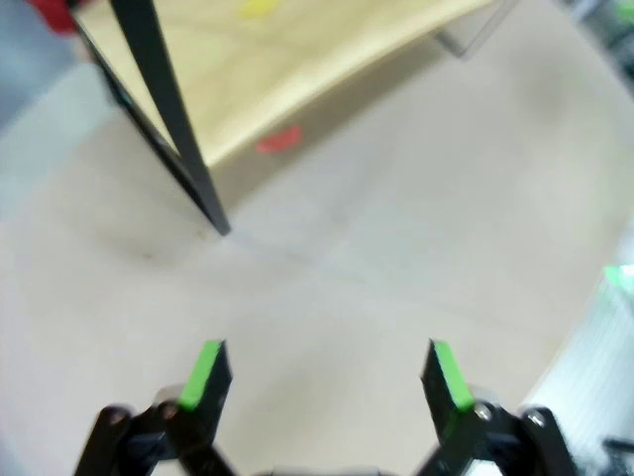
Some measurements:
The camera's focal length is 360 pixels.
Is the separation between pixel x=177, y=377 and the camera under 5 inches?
no
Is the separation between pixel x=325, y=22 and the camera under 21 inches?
yes
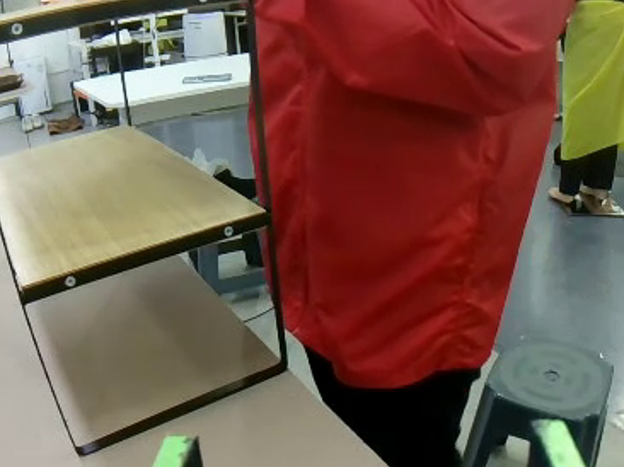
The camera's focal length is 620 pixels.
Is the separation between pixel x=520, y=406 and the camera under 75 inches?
yes
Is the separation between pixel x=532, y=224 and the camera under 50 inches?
no
